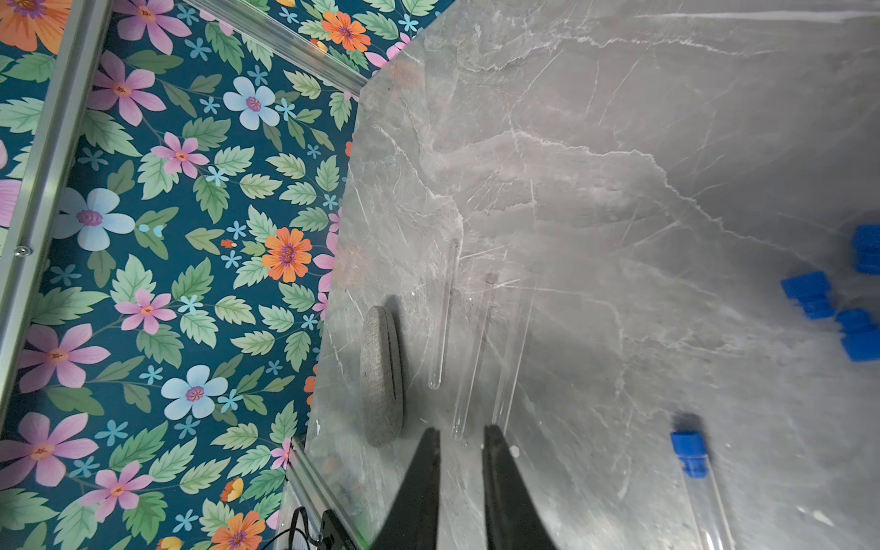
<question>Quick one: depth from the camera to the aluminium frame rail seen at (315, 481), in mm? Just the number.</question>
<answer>533</answer>
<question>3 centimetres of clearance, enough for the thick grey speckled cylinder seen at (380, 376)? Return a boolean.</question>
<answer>false</answer>
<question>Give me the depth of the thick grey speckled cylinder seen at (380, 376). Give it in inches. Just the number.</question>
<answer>14.7</answer>
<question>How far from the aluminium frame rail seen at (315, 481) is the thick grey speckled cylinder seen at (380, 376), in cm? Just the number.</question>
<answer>31.3</answer>
